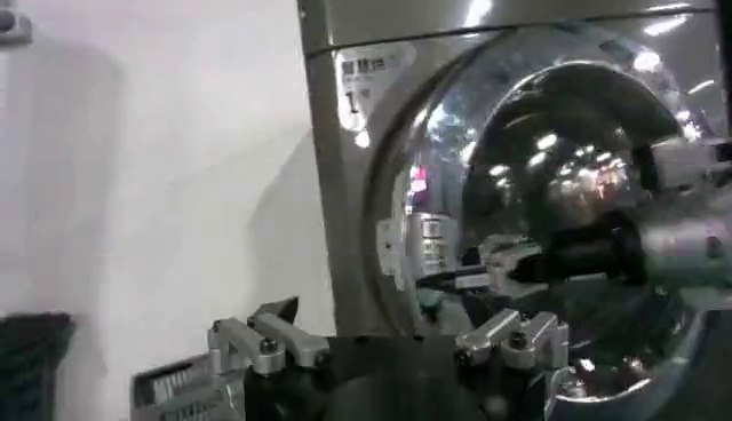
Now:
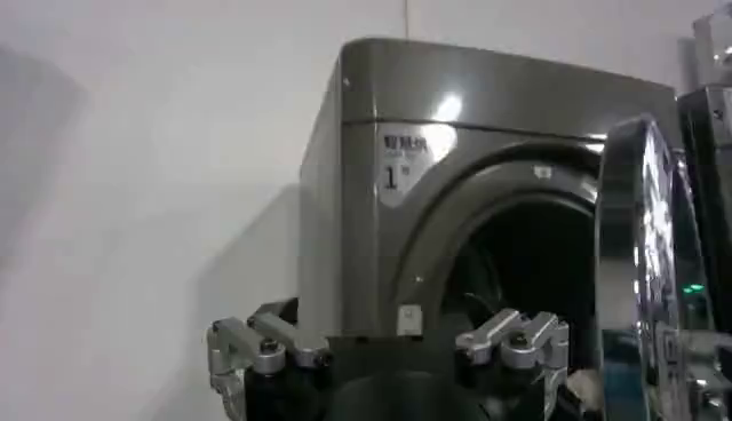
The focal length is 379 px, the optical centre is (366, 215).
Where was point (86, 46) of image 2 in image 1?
[115, 20]
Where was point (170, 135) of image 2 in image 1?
[202, 91]
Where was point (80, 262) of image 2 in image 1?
[153, 215]
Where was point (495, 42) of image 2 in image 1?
out of view
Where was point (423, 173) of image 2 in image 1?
[383, 93]
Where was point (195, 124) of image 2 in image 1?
[221, 76]
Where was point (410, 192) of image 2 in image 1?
[371, 115]
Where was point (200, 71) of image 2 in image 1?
[216, 22]
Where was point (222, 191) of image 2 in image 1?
[256, 137]
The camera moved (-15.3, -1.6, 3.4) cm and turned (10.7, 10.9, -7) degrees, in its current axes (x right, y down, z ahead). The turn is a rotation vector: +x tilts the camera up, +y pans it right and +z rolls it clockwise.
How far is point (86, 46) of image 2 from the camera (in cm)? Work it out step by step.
Same point in image 1: (115, 20)
Lens distortion: small
With the camera's turn undone = (115, 20) rotated by (-10.7, -10.9, 7) degrees = (50, 47)
Disparity in x = 50 - 86 = -36 px
Pixels from centre = 50 - 366 = -316 px
Depth = (focal length * move right - pixels from centre * move ahead) / disparity = (379 * (-15.3) - (-316) * 3.4) / (-36) = (-5798.7 - (-1074.4)) / (-36) = -4724.3 / (-36) = 131.2 cm
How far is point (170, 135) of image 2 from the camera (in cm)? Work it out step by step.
Same point in image 1: (202, 91)
Lens distortion: small
With the camera's turn undone = (202, 91) rotated by (-10.7, -10.9, 7) degrees = (132, 133)
Disparity in x = 132 - 170 = -38 px
Pixels from centre = 132 - 366 = -234 px
Depth = (focal length * move right - pixels from centre * move ahead) / disparity = (379 * (-15.3) - (-234) * 3.4) / (-38) = (-5798.7 - (-795.6)) / (-38) = -5003.1 / (-38) = 131.7 cm
